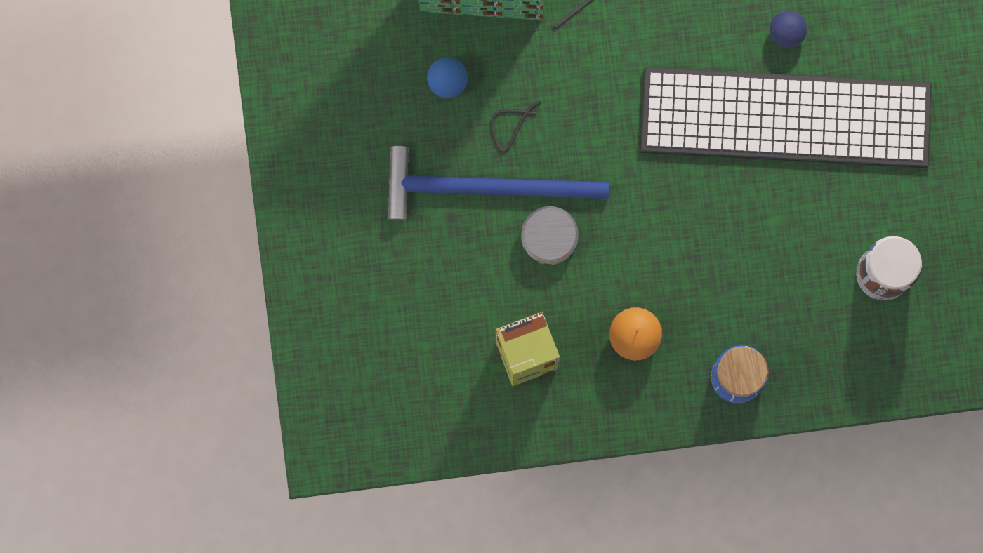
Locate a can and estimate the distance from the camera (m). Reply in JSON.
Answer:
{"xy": [549, 235], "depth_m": 4.139}

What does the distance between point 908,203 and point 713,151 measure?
30.6 centimetres

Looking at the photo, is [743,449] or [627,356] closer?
[627,356]

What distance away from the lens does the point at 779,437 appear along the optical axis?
15.668 ft

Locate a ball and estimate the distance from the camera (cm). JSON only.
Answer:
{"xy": [788, 29], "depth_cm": 415.5}

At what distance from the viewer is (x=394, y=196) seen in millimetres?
4157

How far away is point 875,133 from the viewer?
4.178 metres

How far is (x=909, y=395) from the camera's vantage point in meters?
4.144

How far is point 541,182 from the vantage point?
4161 millimetres

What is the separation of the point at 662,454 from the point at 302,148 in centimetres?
96.0

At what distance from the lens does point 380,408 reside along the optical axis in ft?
13.595

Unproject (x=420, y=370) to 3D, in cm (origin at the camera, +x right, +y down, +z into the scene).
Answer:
(-10.7, 14.1, 415.0)

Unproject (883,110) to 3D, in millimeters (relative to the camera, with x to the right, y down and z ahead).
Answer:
(591, -250, 4179)

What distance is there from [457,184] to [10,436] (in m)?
1.077

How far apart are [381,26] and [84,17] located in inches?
33.69

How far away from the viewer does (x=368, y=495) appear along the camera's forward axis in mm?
4765

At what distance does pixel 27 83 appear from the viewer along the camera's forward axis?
4854 millimetres

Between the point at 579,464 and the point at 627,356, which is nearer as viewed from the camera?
the point at 627,356
